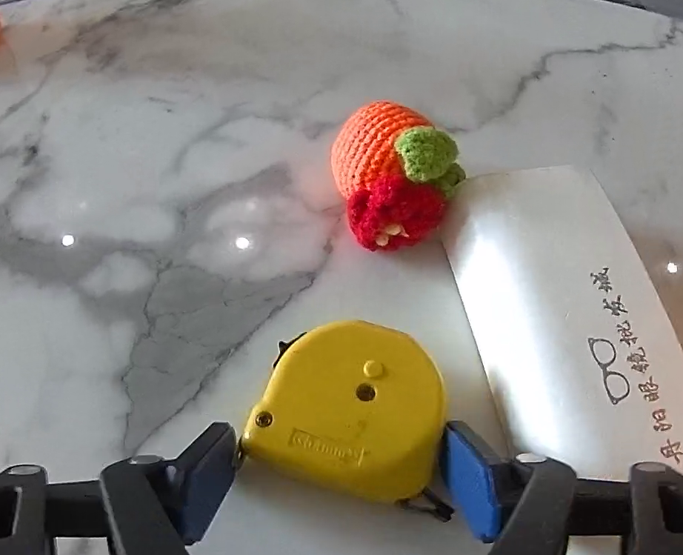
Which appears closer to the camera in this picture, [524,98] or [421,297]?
[421,297]

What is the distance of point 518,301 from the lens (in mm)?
161

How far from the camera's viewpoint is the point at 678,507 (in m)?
0.074

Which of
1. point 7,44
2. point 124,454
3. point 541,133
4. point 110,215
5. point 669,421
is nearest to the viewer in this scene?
point 669,421

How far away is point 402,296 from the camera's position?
0.193 metres

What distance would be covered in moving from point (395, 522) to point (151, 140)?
0.630 ft

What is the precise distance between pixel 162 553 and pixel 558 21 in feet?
1.176

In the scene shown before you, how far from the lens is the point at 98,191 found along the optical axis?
0.223m

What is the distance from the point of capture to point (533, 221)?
17.5 cm

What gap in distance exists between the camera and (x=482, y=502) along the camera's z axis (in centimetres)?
10.7

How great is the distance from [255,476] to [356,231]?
0.089m

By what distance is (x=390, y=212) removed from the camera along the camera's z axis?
7.11 inches

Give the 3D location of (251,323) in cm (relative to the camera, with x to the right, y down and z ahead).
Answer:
(-3.1, 1.5, 18.6)

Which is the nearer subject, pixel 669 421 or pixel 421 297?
pixel 669 421

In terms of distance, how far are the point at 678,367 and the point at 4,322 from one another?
0.236 m

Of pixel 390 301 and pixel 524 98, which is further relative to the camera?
pixel 524 98

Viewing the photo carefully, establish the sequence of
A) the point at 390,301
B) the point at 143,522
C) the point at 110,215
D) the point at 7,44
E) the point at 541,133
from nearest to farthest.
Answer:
the point at 143,522
the point at 390,301
the point at 110,215
the point at 541,133
the point at 7,44

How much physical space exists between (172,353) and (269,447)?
2.38 inches

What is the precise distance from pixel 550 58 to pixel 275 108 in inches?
6.27

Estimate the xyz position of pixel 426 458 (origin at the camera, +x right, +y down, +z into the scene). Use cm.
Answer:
(2.2, 4.6, 13.6)

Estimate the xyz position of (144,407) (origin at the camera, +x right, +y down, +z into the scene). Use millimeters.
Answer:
(-64, 41, 168)

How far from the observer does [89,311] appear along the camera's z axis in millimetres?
189

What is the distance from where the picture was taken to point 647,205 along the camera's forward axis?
0.723ft
